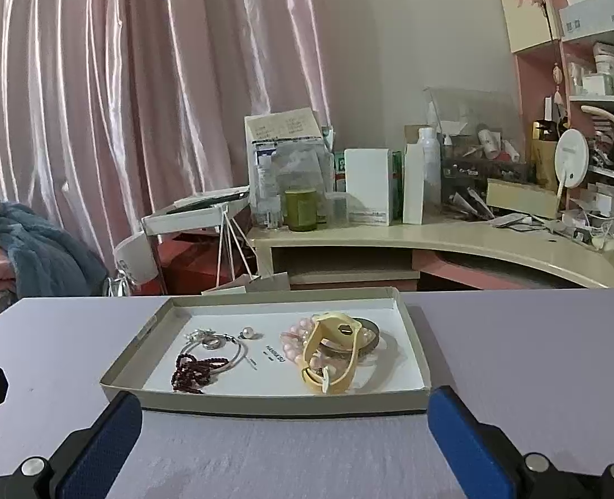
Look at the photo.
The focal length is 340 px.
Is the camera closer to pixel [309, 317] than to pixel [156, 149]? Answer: yes
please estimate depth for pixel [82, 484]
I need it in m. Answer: approx. 0.055 meters
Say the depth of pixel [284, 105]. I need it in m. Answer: approx. 1.064 meters
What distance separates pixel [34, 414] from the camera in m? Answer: approx. 0.243 meters
